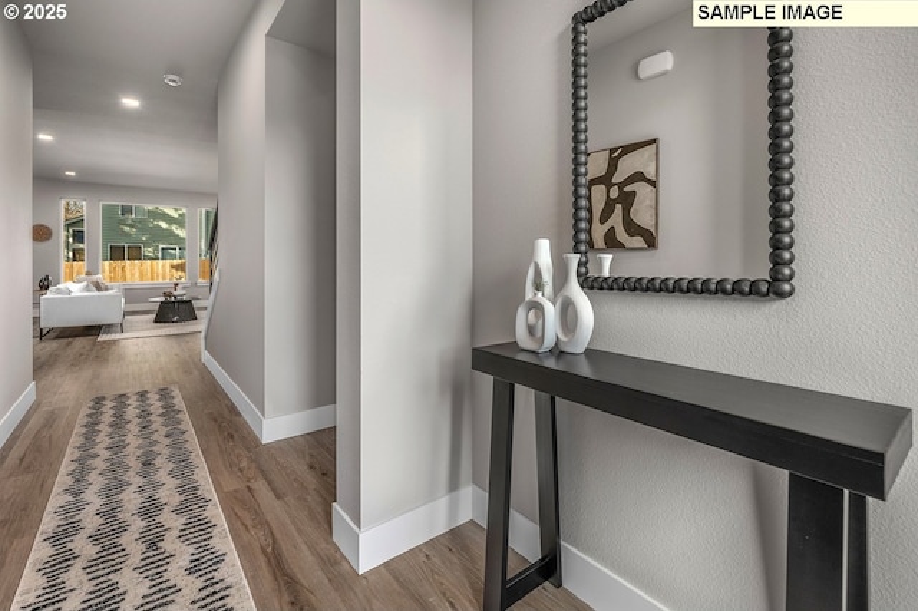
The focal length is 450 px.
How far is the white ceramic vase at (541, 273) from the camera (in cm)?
133.7
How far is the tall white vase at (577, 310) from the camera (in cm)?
126.8
